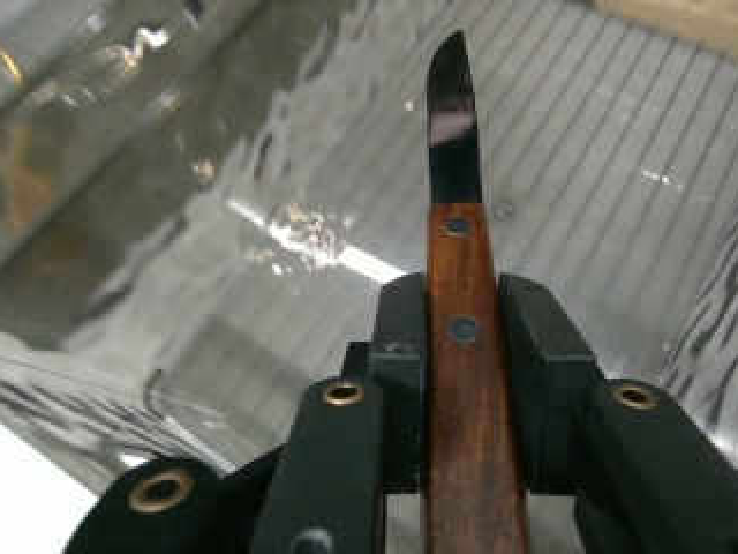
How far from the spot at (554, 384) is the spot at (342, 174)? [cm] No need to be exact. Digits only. 15
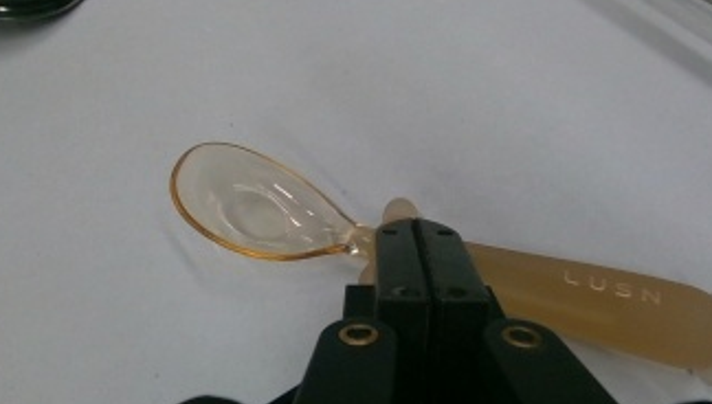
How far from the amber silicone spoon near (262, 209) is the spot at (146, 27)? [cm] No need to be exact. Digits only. 8
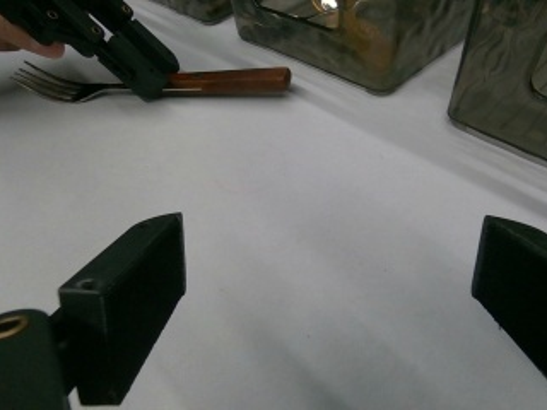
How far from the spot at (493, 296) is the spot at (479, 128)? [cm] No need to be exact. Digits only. 13
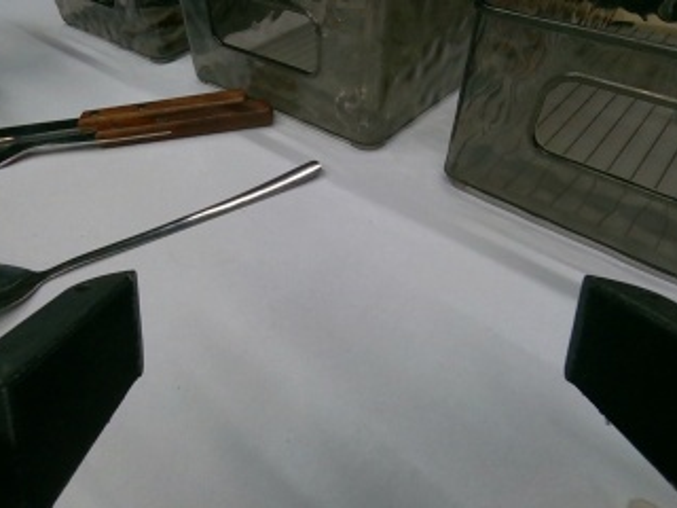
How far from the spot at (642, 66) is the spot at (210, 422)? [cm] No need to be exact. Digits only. 17
